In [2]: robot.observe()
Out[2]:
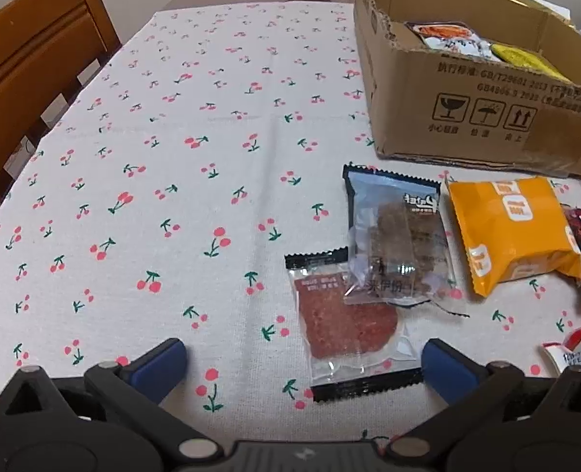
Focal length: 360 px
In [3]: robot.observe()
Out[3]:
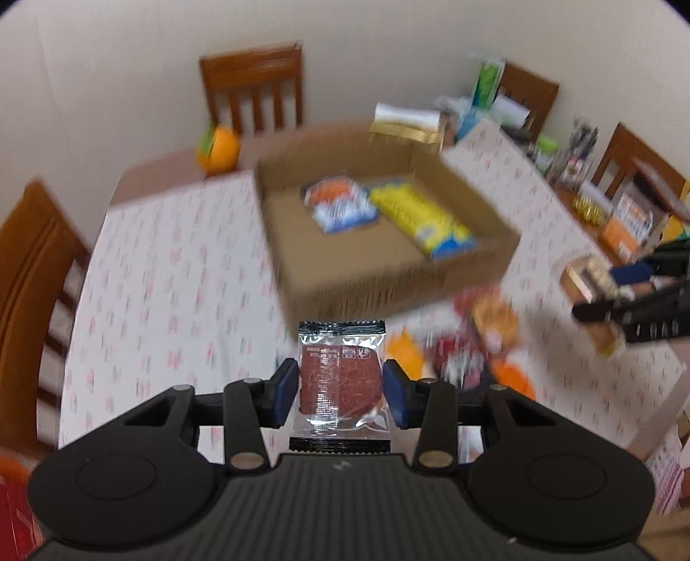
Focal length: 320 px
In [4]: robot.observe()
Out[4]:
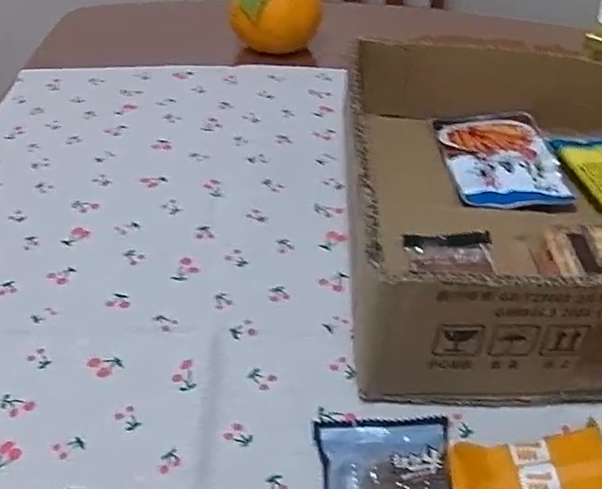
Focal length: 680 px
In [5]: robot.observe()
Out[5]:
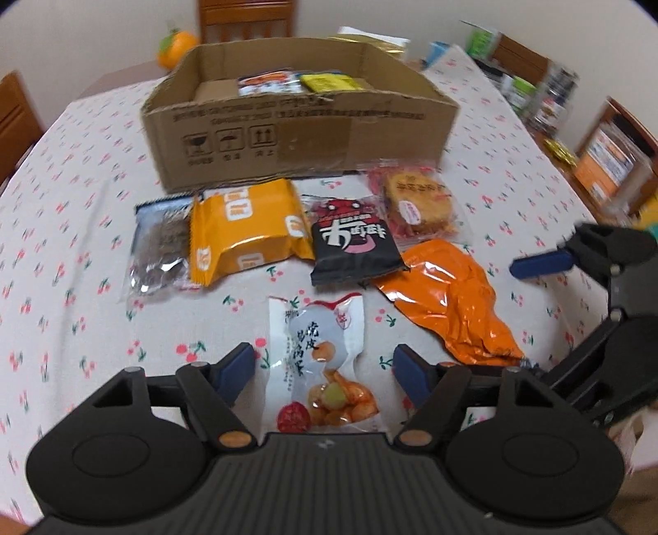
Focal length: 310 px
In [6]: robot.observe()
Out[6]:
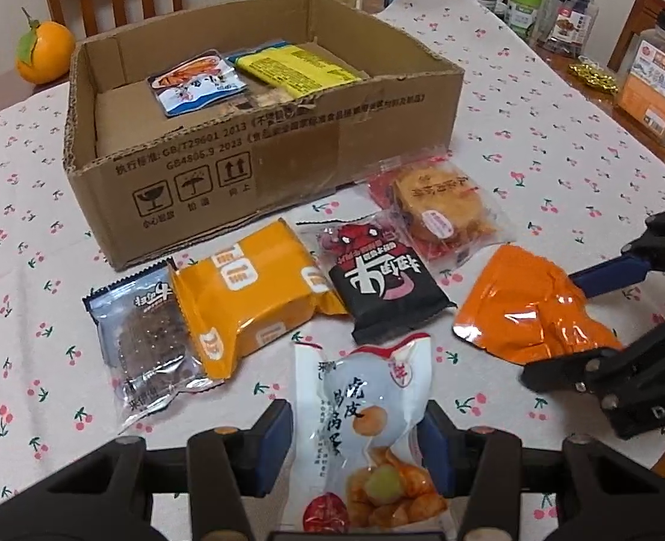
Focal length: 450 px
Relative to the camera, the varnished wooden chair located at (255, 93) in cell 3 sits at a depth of 101.8 centimeters.
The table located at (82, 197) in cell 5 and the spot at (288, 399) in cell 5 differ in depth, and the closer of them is the spot at (288, 399) in cell 5.
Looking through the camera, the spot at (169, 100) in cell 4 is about 50.9 centimeters away.
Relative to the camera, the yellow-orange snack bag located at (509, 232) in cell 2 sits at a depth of 15.1 centimeters.
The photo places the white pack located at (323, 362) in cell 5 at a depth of 14.2 centimeters.
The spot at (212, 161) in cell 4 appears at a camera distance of 44.3 centimeters.
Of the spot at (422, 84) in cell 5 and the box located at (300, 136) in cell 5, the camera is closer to the box located at (300, 136) in cell 5.
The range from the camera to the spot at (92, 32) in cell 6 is 95.6 centimeters.
